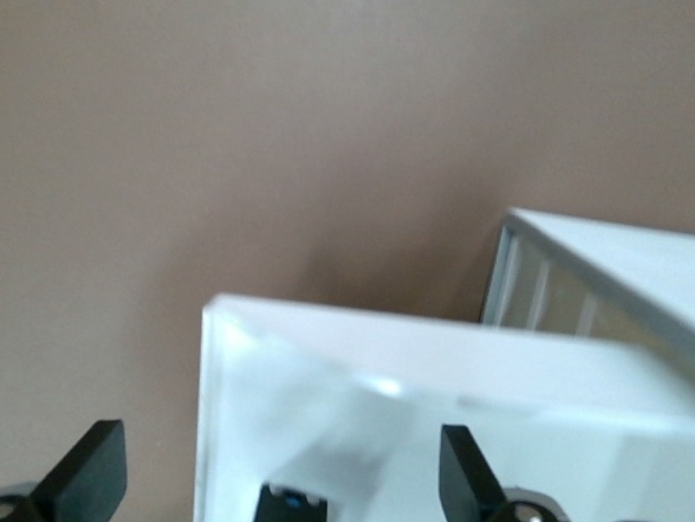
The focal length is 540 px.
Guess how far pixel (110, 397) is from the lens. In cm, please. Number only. 45.6
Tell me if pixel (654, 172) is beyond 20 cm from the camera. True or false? True
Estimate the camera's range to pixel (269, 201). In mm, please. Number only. 407
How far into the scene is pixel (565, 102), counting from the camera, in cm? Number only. 38.5
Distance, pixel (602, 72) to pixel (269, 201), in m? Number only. 0.256
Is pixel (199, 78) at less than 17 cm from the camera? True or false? False
